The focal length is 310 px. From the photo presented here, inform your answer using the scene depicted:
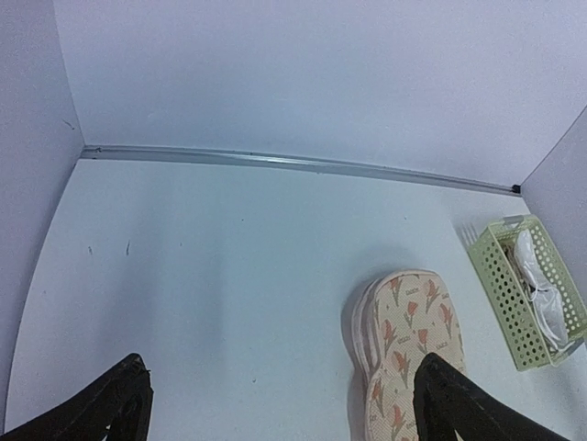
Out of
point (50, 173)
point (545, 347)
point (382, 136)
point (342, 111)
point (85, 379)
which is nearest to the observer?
point (85, 379)

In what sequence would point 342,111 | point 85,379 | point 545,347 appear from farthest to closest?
point 342,111, point 545,347, point 85,379

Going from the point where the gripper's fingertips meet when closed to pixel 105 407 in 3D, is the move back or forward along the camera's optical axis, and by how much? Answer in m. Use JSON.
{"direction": "back", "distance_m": 0.028}

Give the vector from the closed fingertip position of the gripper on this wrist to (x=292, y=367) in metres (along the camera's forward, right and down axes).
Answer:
(0.278, 0.010, 0.141)

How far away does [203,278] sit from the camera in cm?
42.4

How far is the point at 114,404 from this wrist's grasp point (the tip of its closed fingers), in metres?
0.054

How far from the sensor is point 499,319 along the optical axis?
46.2 centimetres

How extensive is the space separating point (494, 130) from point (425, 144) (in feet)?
0.609

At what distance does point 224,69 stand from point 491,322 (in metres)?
0.640

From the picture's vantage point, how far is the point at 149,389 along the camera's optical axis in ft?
0.311

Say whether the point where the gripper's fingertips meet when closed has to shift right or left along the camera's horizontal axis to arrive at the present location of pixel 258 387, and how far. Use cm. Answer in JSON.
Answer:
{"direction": "left", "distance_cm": 3.2}

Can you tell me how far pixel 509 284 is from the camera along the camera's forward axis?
44.1cm

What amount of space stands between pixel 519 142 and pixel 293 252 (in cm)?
64.3

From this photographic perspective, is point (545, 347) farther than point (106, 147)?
No

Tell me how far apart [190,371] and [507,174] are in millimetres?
879

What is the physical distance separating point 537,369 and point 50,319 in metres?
0.820

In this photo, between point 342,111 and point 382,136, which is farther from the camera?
point 382,136

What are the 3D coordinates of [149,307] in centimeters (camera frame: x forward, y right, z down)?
(38.1, -18.2, 12.2)

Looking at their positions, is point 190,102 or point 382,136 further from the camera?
point 382,136

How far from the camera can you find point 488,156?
66.2cm

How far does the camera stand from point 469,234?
58.1cm

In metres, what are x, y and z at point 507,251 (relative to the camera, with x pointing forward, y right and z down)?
(0.526, 0.453, 0.072)

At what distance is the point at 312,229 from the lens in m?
0.513

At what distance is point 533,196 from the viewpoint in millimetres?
714

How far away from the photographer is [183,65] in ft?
1.496

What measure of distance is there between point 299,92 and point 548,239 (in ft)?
1.994

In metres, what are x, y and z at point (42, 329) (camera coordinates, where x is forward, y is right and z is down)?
(0.321, -0.332, 0.155)
